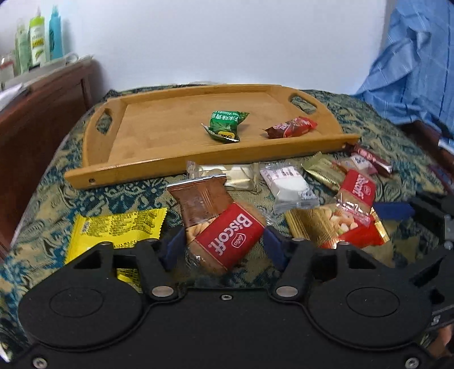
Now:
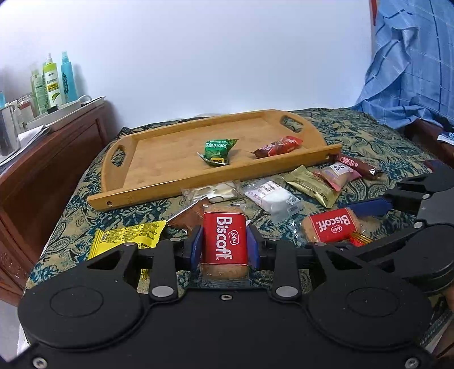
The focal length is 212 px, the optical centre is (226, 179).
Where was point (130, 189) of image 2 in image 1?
[118, 164]
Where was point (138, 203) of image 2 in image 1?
[126, 180]
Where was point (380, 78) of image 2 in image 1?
[386, 72]
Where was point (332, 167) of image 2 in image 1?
[353, 159]
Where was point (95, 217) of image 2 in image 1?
[74, 197]
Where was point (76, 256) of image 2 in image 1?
[51, 248]
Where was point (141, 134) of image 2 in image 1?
[131, 97]
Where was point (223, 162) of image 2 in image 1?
[233, 138]
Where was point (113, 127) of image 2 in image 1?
[99, 89]
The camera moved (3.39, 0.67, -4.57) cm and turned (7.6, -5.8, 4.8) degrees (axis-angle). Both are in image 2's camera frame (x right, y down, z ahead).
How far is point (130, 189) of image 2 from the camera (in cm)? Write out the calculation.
Same point in image 1: (118, 164)
Lens distortion: too large to triangulate
Depth ~ 24.4 cm
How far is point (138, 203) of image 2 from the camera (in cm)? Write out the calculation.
Same point in image 1: (126, 180)
Lens distortion: too large to triangulate
Depth ~ 25.7 cm
